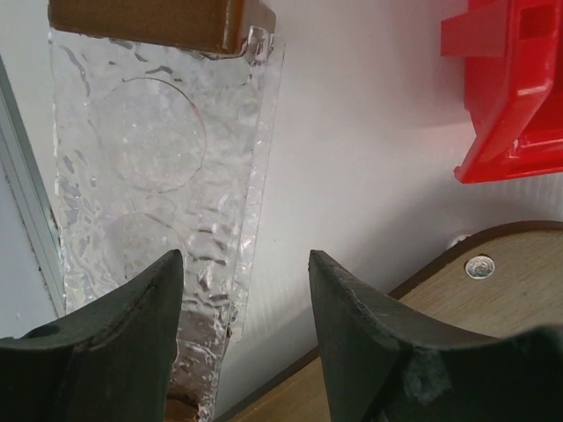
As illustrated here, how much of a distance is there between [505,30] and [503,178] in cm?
6.6

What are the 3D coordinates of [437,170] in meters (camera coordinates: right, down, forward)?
(0.073, -0.019, 0.185)

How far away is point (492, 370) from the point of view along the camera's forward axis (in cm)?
4.5

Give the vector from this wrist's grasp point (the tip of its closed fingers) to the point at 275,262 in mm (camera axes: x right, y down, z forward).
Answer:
(11, 11, 66)

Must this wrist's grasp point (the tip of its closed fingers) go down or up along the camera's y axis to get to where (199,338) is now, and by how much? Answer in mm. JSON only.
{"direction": "down", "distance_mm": 41}

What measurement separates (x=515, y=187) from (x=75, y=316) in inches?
7.43

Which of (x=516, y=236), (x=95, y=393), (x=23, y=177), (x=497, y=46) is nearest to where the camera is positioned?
(x=95, y=393)

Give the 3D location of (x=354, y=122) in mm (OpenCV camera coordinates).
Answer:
(34, -42, 182)

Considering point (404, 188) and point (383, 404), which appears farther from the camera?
point (404, 188)

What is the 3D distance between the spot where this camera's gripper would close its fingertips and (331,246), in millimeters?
70

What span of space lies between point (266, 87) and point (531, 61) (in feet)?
0.353

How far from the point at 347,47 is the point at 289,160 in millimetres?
58

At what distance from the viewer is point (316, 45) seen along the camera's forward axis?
171mm

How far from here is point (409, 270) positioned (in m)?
0.206

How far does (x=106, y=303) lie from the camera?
89 millimetres

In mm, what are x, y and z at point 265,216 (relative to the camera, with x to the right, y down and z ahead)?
(-9, 3, 205)

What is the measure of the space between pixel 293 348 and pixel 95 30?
0.649ft

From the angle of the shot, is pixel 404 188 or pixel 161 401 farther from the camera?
pixel 404 188

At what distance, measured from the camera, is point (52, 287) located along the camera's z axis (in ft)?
0.978

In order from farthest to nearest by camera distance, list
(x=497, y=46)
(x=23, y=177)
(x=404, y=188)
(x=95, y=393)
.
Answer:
1. (x=23, y=177)
2. (x=404, y=188)
3. (x=497, y=46)
4. (x=95, y=393)

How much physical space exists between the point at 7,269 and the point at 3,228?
32 millimetres

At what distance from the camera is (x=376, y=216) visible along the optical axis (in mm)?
197

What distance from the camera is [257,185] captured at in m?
0.195

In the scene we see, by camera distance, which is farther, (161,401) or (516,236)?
(516,236)

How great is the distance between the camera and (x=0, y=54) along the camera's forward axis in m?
0.199

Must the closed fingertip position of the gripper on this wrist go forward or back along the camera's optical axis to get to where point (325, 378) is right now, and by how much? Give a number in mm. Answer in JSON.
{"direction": "back", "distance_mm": 29}

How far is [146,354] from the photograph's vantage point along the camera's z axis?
0.092 metres
